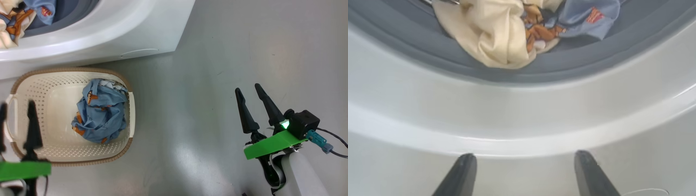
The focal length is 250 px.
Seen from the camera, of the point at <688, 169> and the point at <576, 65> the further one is the point at <688, 169>.
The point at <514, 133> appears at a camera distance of 251 millimetres.
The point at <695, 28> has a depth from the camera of 193 millimetres.
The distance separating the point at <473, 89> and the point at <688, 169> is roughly 293 millimetres.
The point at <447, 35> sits 213 millimetres from the camera.
